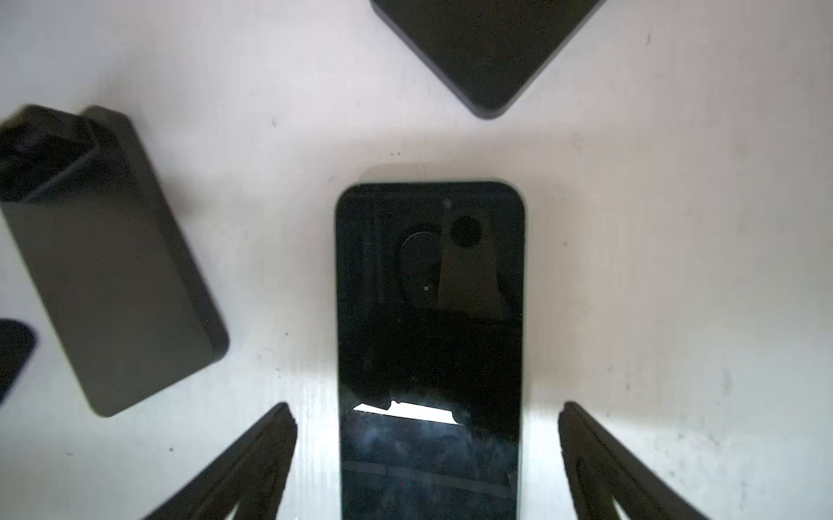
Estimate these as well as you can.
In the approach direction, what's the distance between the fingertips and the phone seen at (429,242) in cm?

around 3.8 centimeters

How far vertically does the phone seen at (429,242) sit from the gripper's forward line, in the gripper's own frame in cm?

up by 4.1 centimeters

